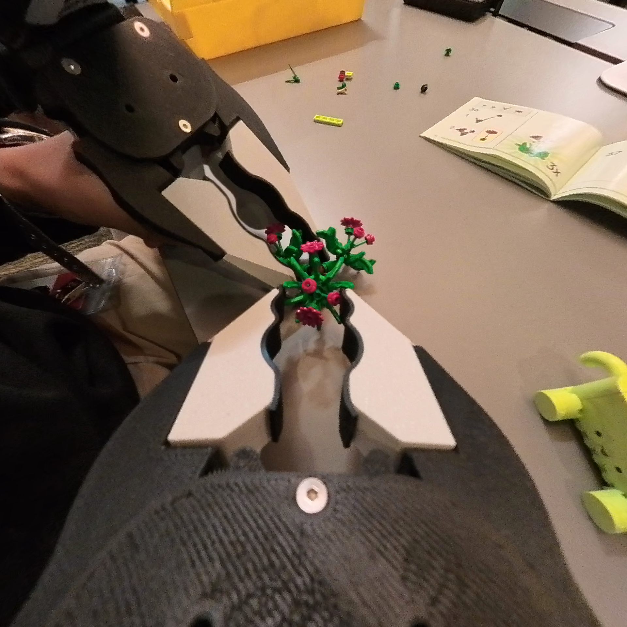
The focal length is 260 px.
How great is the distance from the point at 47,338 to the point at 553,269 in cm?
35.5

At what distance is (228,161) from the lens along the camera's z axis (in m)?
0.153

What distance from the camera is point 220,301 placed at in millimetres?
191

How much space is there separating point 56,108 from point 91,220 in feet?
0.213

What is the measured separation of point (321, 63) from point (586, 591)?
20.78 inches

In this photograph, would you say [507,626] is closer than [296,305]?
Yes

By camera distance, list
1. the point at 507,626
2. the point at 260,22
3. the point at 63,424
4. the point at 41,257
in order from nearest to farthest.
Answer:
1. the point at 507,626
2. the point at 63,424
3. the point at 41,257
4. the point at 260,22

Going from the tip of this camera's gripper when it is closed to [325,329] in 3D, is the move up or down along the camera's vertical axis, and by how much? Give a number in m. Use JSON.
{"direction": "down", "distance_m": 0.025}

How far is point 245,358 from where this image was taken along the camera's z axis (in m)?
0.087

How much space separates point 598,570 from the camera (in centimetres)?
12.1

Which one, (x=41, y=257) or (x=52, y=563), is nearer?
(x=52, y=563)

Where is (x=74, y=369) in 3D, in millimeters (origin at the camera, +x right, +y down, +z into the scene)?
(-156, 37, 172)

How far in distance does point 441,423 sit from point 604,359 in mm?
138

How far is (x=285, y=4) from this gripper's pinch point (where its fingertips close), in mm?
449

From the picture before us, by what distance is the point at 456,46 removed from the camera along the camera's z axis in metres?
0.364

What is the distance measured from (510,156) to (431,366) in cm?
25.6

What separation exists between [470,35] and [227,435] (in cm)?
58.8

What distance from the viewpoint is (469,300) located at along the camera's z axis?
0.187m

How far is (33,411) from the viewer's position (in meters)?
0.137

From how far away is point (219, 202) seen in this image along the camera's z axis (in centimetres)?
14.3

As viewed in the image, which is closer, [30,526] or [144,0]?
[30,526]

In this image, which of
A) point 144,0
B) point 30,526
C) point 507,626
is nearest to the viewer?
point 507,626

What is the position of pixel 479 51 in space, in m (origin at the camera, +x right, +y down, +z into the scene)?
(0.226, -0.355, 0.357)

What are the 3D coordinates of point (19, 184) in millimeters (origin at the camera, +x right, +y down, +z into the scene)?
(-166, -72, 148)

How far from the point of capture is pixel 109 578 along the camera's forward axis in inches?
1.59

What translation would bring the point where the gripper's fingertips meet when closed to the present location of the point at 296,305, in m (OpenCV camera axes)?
(-0.012, 0.009, 0.034)

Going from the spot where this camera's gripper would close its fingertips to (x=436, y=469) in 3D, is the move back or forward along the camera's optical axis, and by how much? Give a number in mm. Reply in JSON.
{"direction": "back", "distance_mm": 95}
